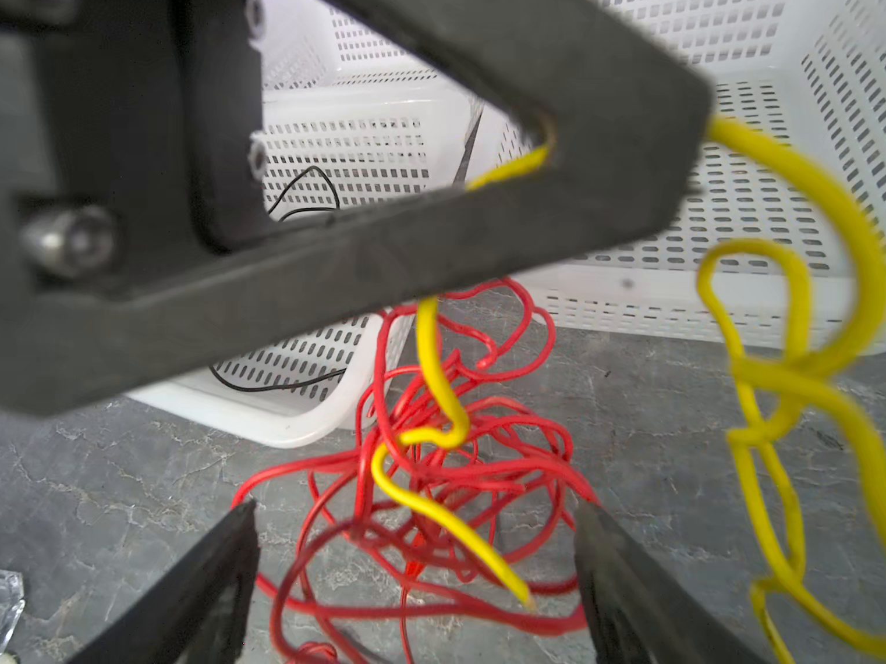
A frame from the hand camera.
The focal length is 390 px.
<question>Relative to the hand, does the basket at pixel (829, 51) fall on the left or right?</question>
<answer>right</answer>
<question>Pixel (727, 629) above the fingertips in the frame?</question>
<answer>no</answer>
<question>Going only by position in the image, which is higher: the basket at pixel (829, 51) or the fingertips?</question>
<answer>the basket at pixel (829, 51)</answer>
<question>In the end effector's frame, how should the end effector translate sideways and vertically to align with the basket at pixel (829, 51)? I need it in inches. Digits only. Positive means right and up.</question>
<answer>[13, 4]</answer>
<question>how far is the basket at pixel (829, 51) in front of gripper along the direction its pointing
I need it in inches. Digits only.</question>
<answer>11</answer>
